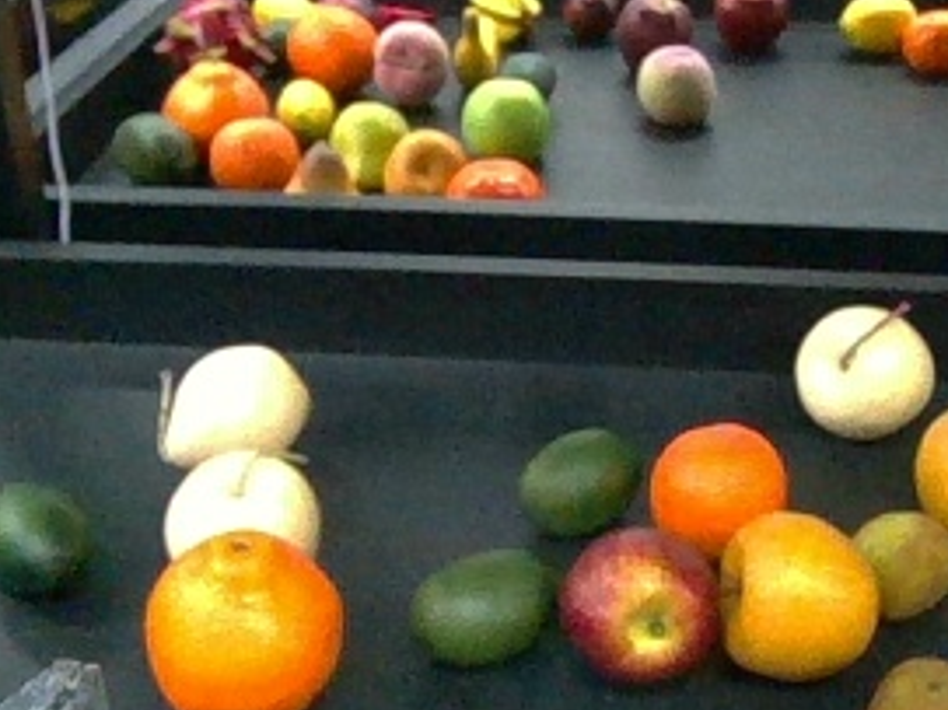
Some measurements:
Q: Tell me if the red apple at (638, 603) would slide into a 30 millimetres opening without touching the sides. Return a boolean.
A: False
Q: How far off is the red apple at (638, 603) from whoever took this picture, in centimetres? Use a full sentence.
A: The distance between the lens and the red apple at (638, 603) is 70.8 centimetres.
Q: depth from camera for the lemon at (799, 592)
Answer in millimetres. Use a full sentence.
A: Along the camera's viewing axis, the lemon at (799, 592) is 707 millimetres out.
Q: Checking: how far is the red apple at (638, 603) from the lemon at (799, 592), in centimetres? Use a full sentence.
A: A straight line from the red apple at (638, 603) to the lemon at (799, 592) would be 8.2 centimetres long.
